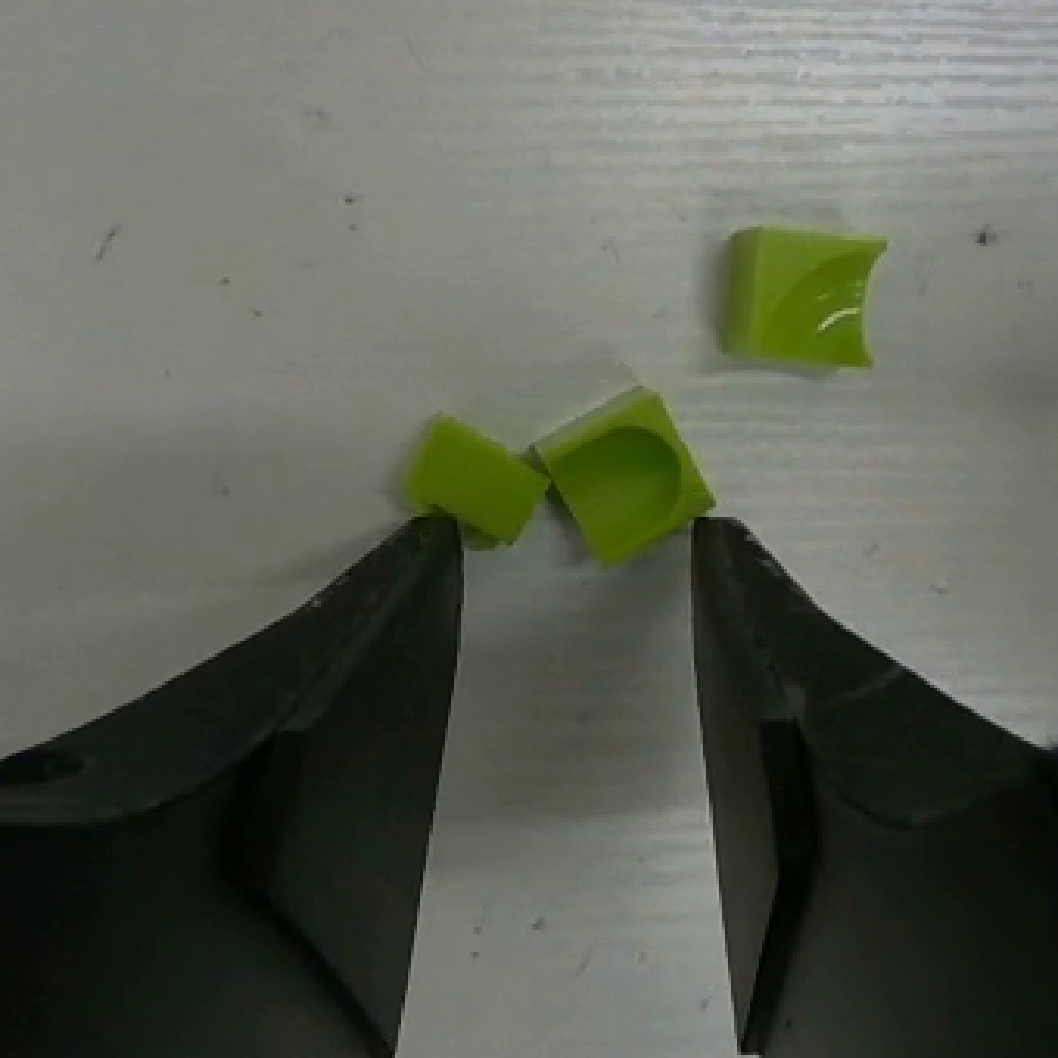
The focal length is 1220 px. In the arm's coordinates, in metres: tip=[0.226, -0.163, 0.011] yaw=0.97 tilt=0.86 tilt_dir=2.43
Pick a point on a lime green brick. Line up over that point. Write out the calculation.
Lime green brick: at (795, 281)
Where the gripper would land: (591, 541)
Offset right in the picture ≈ 0.024 m
Offset up in the picture ≈ 0.032 m
Picture right, in the arm's axes = (cos(yaw), sin(yaw)) = (cos(0.97), sin(0.97)) = (0.565, 0.825)
Picture up, in the arm's axes = (-sin(yaw), cos(yaw)) = (-0.825, 0.565)
Move = offset right * picture right + offset up * picture up = 0.024 * (0.565, 0.825) + 0.032 * (-0.825, 0.565) = (-0.013, 0.038) m
Goal = tip + move = (0.226, -0.163) + (-0.013, 0.038) = (0.213, -0.125) m
Length of the move = sqrt((-0.013)^2 + 0.038^2) = 0.040 m
Already lined up (within 0.02 m)? 0.040 >= 0.02, so no
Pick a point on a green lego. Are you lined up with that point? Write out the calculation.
Green lego: at (468, 477)
Where the gripper would land: (591, 541)
Offset right in the picture ≈ -0.016 m
Offset up in the picture ≈ 0.009 m
Picture right, in the arm's axes = (cos(yaw), sin(yaw)) = (cos(0.97), sin(0.97)) = (0.565, 0.825)
Picture up, in the arm's axes = (-sin(yaw), cos(yaw)) = (-0.825, 0.565)
Move = offset right * picture right + offset up * picture up = -0.016 * (0.565, 0.825) + 0.009 * (-0.825, 0.565) = (-0.016, -0.008) m
Goal = tip + move = (0.226, -0.163) + (-0.016, -0.008) = (0.210, -0.171) m
Length of the move = sqrt((-0.016)^2 + (-0.008)^2) = 0.018 m
Lined up (within 0.02 m)? 0.018 < 0.02, so yes
